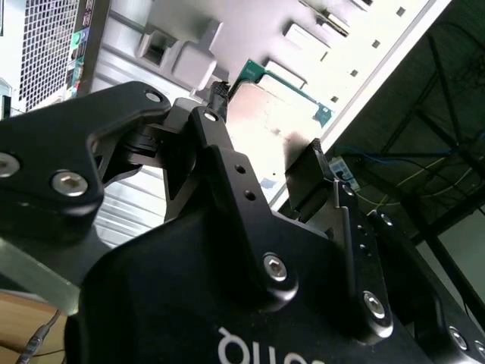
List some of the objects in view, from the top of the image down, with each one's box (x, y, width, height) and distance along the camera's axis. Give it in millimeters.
- black metal mesh panel: [20, 0, 59, 111], 255 mm
- white plastic block: [285, 24, 45, 37], 345 mm
- white plastic block: [172, 42, 45, 48], 237 mm
- white plastic block: [265, 60, 40, 29], 360 mm

